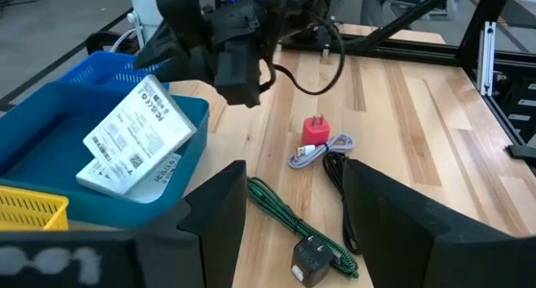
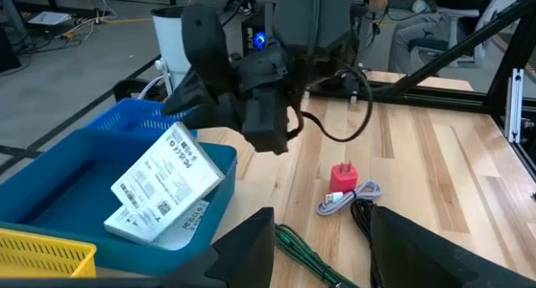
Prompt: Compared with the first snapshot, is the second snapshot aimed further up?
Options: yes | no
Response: yes

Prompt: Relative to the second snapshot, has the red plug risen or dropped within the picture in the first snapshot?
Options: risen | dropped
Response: risen

